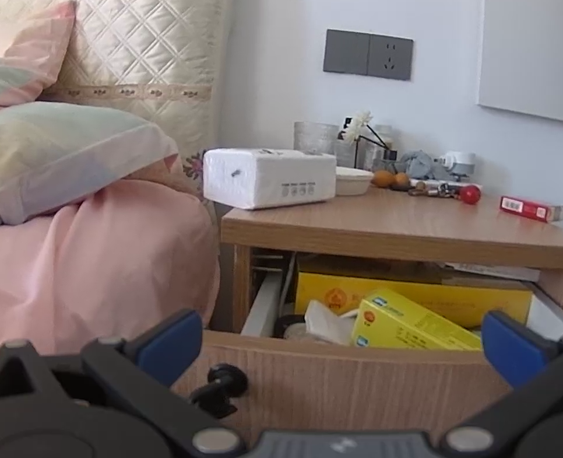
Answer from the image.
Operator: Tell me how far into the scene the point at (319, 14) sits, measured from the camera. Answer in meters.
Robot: 0.76m.
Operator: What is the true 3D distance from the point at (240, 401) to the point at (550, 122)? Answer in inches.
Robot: 34in.
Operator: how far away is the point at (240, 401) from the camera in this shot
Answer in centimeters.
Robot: 23cm.
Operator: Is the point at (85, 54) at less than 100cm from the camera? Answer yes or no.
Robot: Yes.
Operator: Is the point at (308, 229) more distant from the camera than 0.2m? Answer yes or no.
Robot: Yes.
